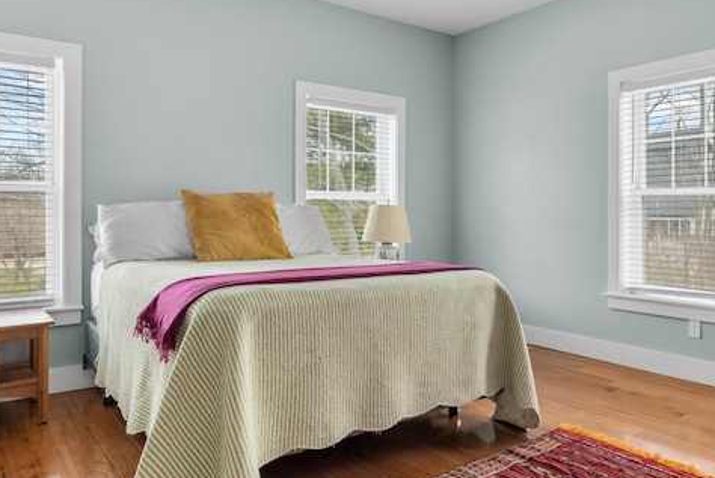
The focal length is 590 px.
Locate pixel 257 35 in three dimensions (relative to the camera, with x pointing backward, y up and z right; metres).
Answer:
(-4.23, 1.47, -0.72)

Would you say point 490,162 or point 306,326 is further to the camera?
point 490,162

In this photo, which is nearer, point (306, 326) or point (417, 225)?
point (306, 326)

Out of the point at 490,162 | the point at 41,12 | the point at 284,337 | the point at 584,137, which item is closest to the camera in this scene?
the point at 284,337

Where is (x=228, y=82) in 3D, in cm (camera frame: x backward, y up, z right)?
(-412, 110, -89)

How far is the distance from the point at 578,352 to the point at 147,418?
3158 mm

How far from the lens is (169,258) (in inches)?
136

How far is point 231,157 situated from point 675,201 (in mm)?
3035

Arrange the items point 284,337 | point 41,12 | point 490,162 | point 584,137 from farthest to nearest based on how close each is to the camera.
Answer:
point 490,162 > point 584,137 > point 41,12 > point 284,337

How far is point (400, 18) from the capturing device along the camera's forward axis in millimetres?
4908

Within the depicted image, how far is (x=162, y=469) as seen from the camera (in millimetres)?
1881

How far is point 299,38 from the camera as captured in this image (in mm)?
4429

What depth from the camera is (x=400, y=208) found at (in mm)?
4163

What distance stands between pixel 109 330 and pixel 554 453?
7.15 ft

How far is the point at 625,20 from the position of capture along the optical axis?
3.91 meters

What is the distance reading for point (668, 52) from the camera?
12.0ft

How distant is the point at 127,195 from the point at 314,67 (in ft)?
5.51

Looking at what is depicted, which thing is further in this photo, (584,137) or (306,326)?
(584,137)

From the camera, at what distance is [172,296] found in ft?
7.30

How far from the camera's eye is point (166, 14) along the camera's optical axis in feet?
12.7

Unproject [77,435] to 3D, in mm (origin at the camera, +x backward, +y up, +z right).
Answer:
(-2889, -912, -1299)

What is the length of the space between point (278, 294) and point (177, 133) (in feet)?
7.21

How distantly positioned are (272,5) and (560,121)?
2.34m
